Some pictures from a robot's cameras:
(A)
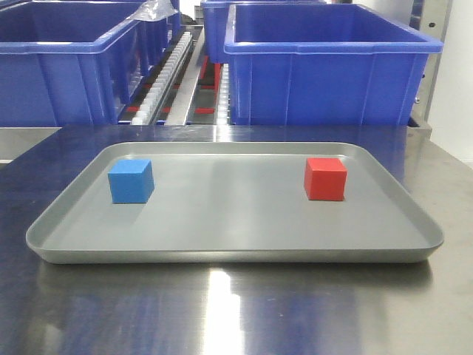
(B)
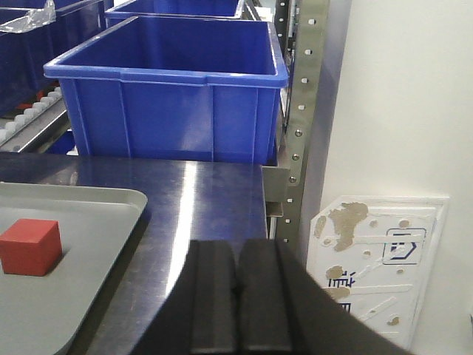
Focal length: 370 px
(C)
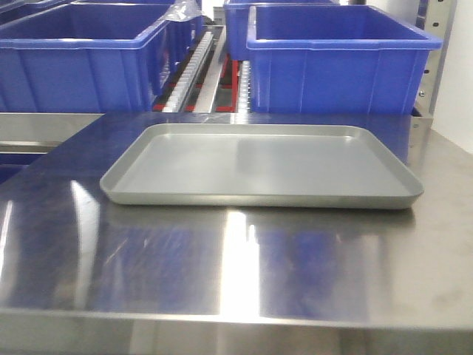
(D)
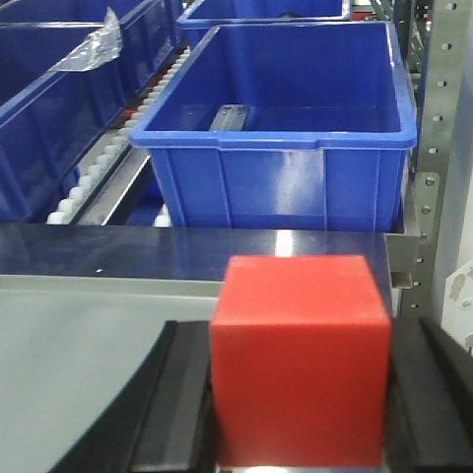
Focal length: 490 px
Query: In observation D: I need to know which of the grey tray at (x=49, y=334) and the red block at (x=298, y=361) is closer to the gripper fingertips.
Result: the red block
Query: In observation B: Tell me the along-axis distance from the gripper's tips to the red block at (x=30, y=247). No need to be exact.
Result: about 153mm
